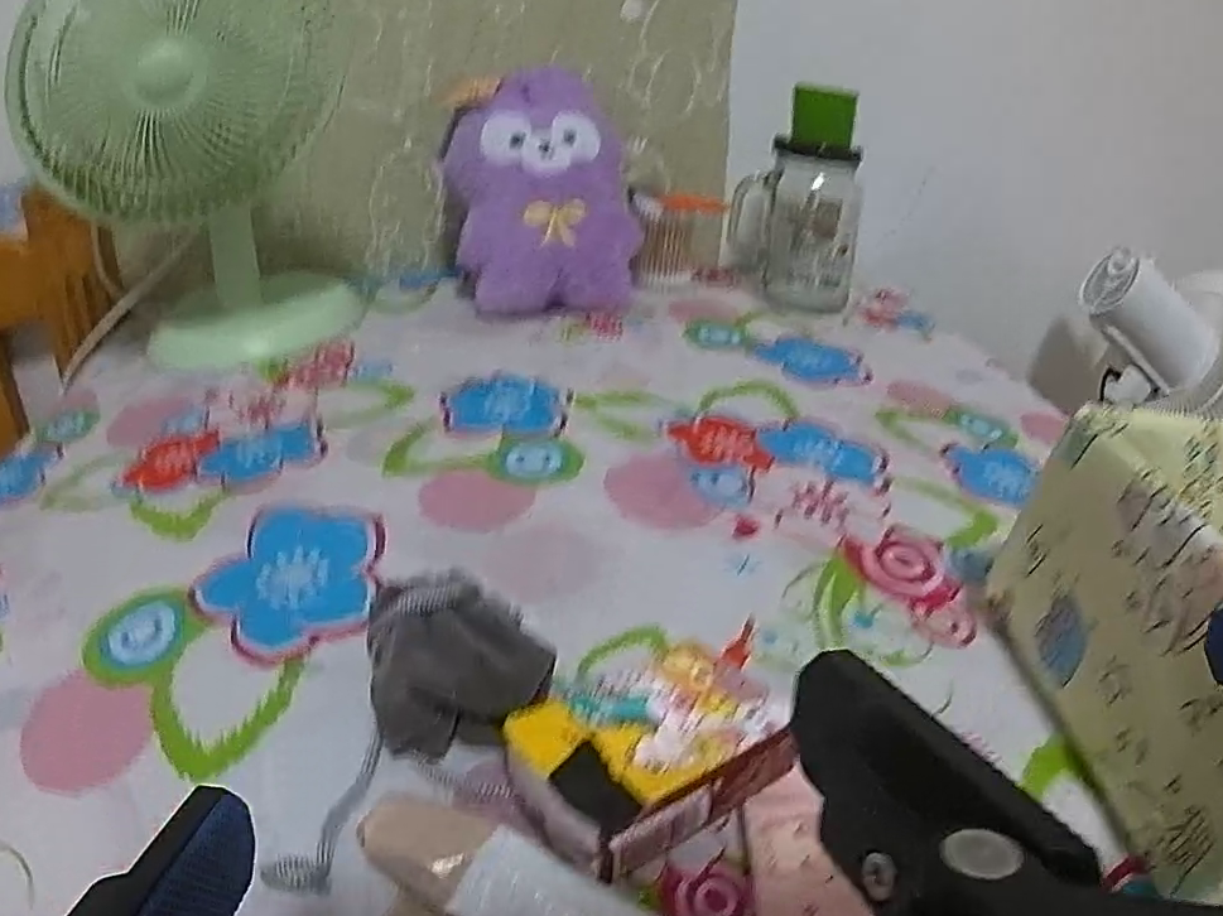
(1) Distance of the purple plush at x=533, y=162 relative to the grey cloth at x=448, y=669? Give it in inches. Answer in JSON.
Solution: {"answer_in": 17.6}
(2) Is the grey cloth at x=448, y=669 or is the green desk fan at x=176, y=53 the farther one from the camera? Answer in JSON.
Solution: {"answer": "green desk fan"}
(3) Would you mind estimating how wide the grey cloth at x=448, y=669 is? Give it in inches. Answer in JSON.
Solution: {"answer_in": 2.2}
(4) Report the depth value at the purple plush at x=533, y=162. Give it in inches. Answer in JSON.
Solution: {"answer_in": 20.5}
